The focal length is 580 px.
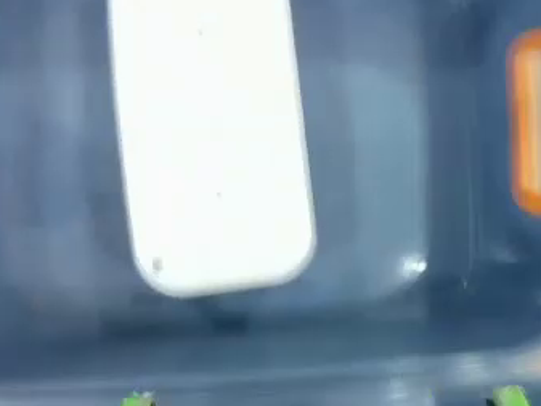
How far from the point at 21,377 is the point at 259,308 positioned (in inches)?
4.83

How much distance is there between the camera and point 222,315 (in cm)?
27.5

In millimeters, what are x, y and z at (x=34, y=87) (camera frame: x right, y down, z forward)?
(-115, -57, 265)

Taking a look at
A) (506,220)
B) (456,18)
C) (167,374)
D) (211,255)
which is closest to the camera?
(167,374)

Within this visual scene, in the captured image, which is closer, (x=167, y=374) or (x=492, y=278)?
(x=167, y=374)

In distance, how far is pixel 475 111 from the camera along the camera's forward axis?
0.287 meters

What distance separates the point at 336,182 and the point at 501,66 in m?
0.100

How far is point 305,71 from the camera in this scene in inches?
11.11

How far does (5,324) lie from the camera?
0.846ft

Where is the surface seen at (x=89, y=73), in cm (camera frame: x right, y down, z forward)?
(-8.8, -6.4, 27.0)

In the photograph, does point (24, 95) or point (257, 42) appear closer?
point (257, 42)

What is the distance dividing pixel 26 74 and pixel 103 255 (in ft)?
0.317

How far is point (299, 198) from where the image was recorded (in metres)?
0.228

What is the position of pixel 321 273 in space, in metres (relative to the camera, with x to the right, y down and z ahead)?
(0.025, 0.034, 0.282)

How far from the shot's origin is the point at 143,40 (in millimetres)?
223

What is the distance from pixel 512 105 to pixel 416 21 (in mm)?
72

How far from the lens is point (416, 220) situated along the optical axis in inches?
11.40

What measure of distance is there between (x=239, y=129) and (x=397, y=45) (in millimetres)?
112

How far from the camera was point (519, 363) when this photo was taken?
0.655 ft

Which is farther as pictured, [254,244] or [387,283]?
[387,283]

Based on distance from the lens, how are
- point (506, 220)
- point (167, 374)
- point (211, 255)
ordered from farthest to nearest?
point (506, 220)
point (211, 255)
point (167, 374)

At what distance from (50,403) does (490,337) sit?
17.0 centimetres

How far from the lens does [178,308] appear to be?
0.895ft
